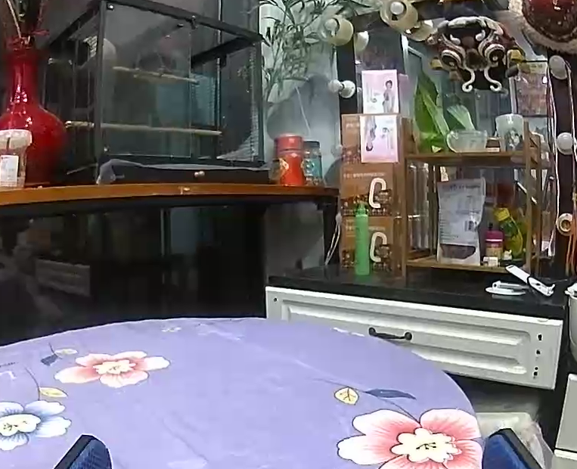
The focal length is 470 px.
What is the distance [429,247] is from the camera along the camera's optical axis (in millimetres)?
1274

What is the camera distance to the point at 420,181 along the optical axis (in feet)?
4.16

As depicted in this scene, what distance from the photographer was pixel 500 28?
3.464ft

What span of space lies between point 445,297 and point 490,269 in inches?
6.50

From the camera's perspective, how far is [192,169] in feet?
3.85

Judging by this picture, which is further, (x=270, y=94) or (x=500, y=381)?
(x=270, y=94)

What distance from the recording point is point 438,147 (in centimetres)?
114.6

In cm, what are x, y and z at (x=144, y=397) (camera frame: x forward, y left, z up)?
(50.8, 17.2, -18.9)

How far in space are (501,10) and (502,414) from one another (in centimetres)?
109.3

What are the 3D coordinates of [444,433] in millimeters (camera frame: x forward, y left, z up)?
(401, -152, -188)

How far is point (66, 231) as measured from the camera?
2236 mm

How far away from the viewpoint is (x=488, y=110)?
124.0 centimetres

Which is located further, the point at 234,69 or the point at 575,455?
the point at 234,69

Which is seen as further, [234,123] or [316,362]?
[234,123]

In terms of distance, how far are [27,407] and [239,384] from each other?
268 mm

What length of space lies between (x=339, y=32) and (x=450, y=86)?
0.42 metres

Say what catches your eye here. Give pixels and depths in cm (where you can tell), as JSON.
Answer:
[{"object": "red vase", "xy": [23, 114], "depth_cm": 101.6}, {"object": "wooden counter", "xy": [30, 205], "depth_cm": 79.8}, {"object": "glass case", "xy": [151, 92]}]

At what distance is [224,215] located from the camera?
182.7 centimetres
